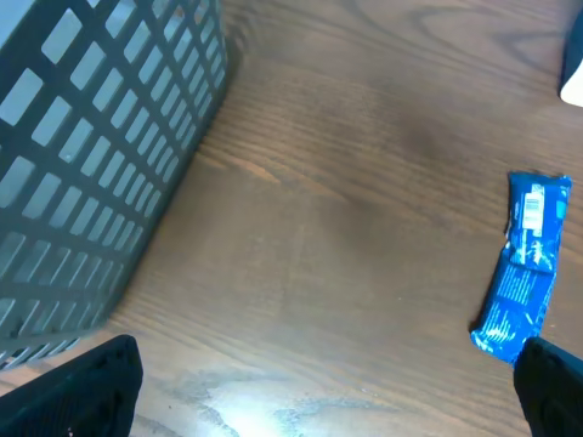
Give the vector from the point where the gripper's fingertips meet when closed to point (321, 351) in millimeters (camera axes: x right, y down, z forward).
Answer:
(21, 93, 281)

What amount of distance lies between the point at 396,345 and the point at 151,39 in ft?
1.066

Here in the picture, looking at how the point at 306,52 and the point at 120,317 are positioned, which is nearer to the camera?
the point at 120,317

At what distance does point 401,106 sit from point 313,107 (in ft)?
0.325

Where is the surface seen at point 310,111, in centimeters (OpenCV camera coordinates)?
(2.2, -12.1, 44.4)

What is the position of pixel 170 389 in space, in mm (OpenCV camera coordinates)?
(-113, 160, 380)

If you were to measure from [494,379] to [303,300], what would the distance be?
197 millimetres

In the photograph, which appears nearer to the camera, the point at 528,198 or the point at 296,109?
the point at 528,198

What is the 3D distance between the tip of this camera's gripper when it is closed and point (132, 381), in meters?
0.048

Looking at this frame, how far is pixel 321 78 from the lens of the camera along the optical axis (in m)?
0.455

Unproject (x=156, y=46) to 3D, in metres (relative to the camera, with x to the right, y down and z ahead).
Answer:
(-0.091, -0.116, 0.273)

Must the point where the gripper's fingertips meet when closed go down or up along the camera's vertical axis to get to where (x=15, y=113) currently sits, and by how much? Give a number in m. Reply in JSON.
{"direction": "up", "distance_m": 0.081}

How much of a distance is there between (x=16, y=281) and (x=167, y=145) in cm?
15.7

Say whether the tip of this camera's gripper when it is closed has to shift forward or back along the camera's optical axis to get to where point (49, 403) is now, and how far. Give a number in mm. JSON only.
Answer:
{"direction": "back", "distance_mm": 22}

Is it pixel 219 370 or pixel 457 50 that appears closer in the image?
pixel 219 370

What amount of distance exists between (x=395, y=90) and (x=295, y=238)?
20.6 centimetres

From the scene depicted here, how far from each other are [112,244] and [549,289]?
0.389 metres

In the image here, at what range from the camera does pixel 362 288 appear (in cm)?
38.8

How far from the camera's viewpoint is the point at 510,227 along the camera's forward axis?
383mm

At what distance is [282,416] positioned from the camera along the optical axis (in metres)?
0.364

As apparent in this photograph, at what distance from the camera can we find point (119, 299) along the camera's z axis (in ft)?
1.323

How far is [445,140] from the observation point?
1.388 feet

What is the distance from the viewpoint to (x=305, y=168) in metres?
0.427

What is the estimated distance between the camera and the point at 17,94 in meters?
0.185

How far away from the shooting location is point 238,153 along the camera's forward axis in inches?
17.22
